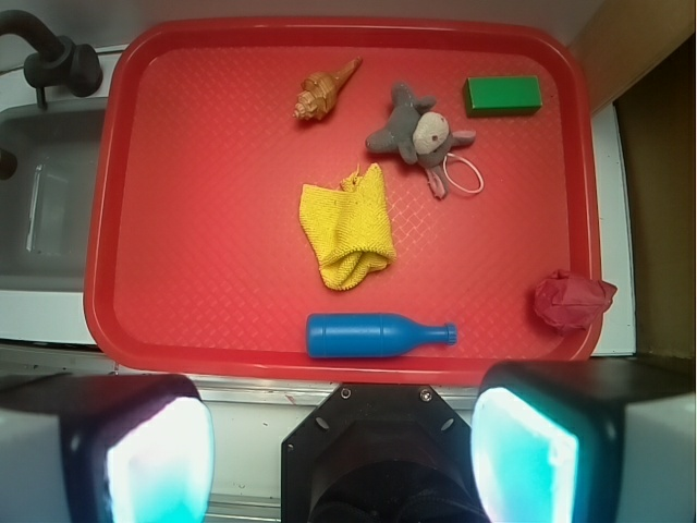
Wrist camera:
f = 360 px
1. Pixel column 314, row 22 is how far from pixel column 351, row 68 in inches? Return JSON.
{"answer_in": 2.3}
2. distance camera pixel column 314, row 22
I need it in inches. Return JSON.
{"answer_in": 12.3}
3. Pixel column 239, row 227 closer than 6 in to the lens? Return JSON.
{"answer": false}
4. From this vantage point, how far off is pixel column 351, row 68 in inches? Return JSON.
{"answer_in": 12.1}
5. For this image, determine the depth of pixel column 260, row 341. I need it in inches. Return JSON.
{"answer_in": 11.3}
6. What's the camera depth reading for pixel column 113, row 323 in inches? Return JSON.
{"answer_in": 11.5}
